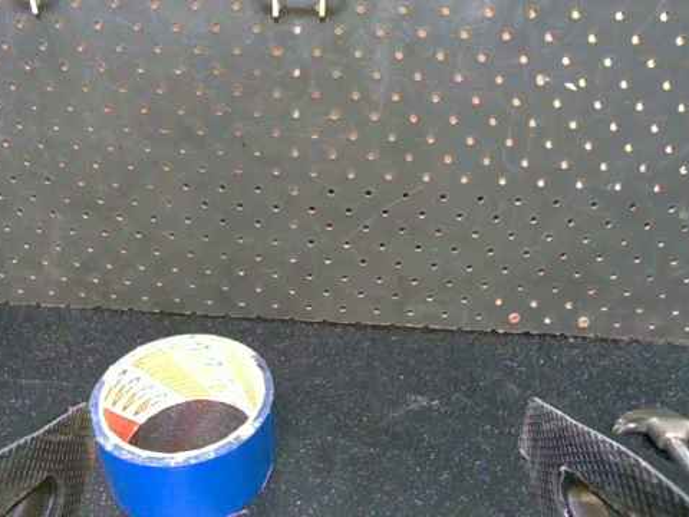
Looking at this photo, which side of the hammer @ x=671, y=430 holds the tape roll @ x=183, y=397, right or left?
1) right 2) left
Answer: 2
Scanning the image like a line of Arabic text, which would you come to first, the tape roll @ x=183, y=397 or the hammer @ x=671, y=430?
1) the tape roll 2) the hammer
Answer: 2
